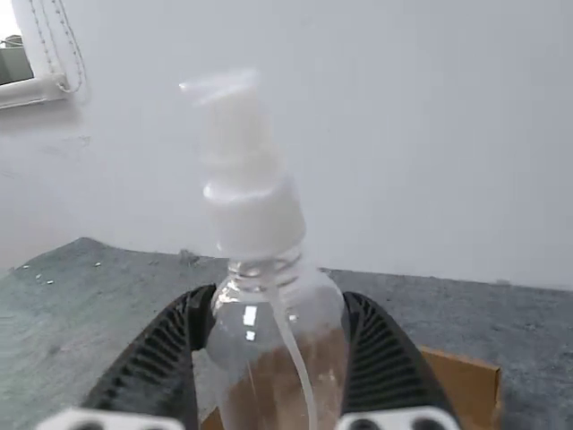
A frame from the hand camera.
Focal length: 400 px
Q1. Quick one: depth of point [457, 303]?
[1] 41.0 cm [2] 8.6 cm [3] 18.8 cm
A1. [1]

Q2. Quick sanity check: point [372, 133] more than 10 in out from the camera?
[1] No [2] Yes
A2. [2]

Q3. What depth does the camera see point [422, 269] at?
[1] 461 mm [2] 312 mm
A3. [1]

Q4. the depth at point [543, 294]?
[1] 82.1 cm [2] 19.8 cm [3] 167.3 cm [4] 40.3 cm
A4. [4]

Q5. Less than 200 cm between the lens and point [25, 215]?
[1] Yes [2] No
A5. [1]

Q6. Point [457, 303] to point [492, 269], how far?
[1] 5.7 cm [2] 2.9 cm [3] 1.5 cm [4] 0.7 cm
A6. [1]

